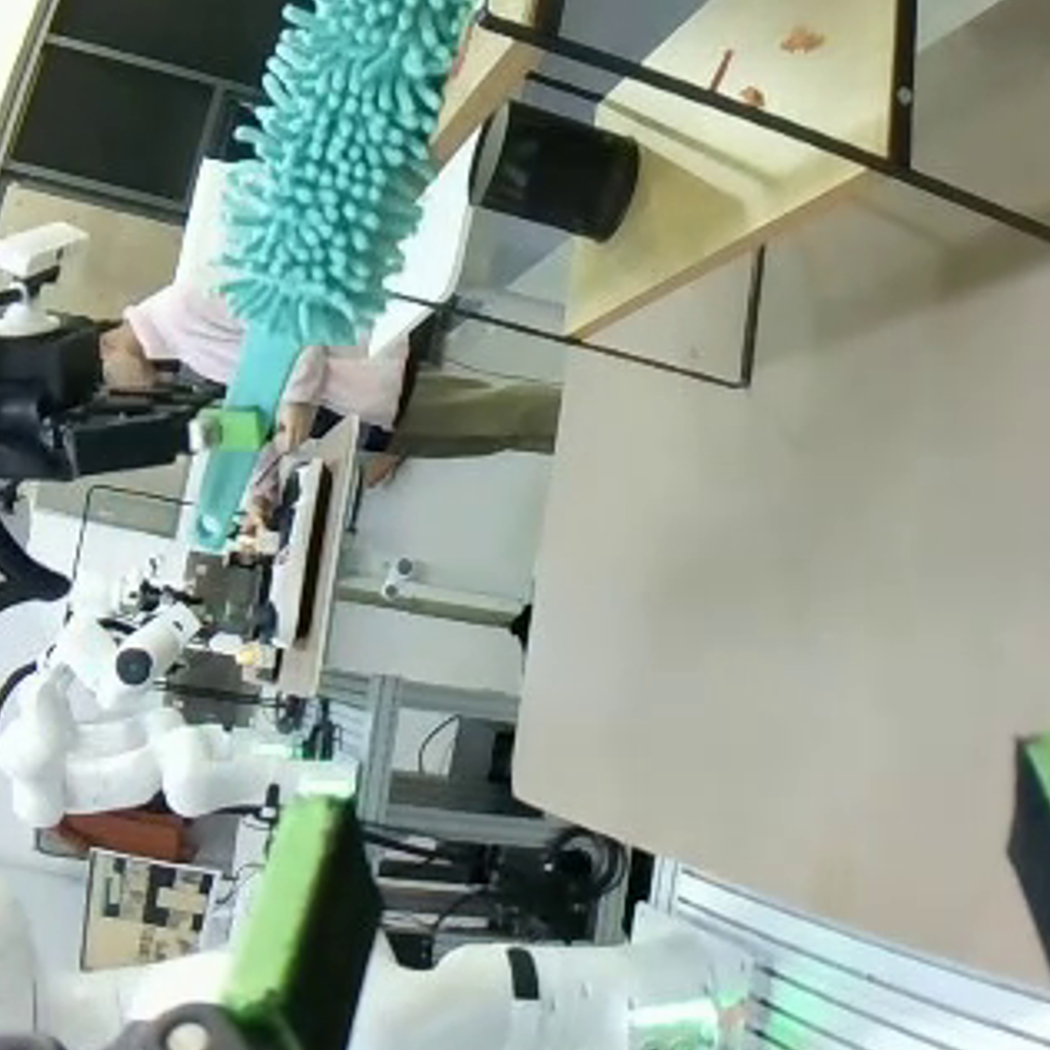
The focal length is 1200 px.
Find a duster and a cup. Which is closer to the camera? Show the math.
Duster: pixel (347, 147), depth ≈ 58.6 cm
Cup: pixel (563, 174), depth ≈ 81.2 cm
Compare the depths: 58.6 < 81.2
Answer: duster
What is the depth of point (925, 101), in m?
0.799
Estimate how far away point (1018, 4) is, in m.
0.717
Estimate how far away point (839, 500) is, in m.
0.803
